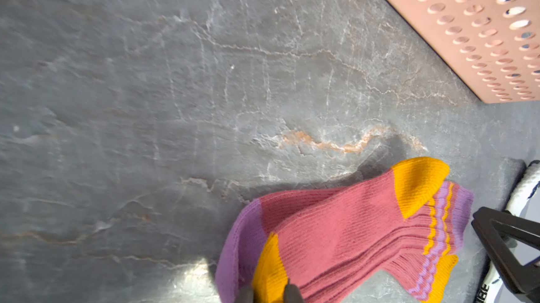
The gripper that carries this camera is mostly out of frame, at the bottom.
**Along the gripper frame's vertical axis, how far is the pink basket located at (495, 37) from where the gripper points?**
up: 10.6 cm

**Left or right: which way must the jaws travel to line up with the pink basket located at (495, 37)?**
right

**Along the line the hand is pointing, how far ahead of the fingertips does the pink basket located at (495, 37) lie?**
12.0 cm

